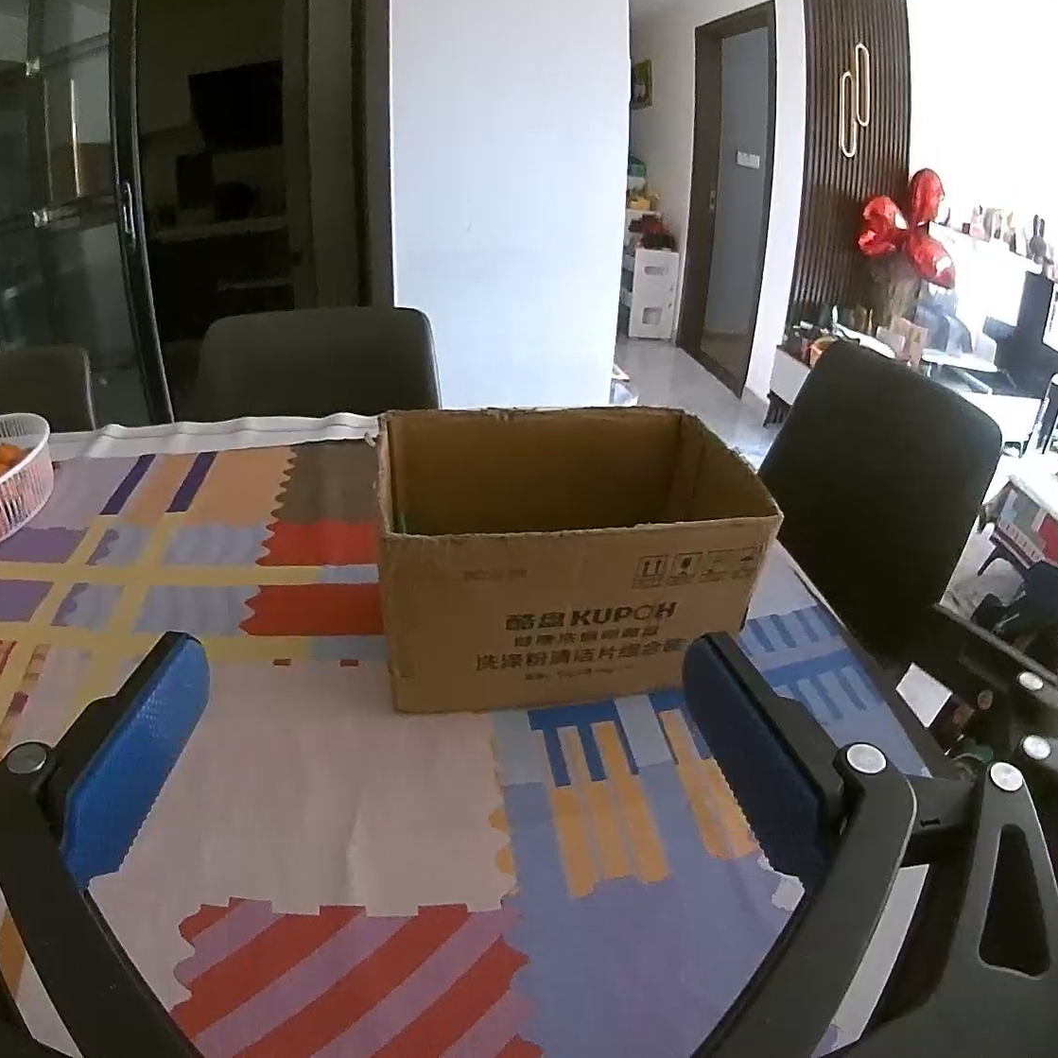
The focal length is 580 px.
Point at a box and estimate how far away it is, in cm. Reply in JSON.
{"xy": [554, 552], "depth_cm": 29.1}
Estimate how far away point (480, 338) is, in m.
1.51
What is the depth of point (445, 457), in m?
0.42
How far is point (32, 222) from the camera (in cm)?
134.8
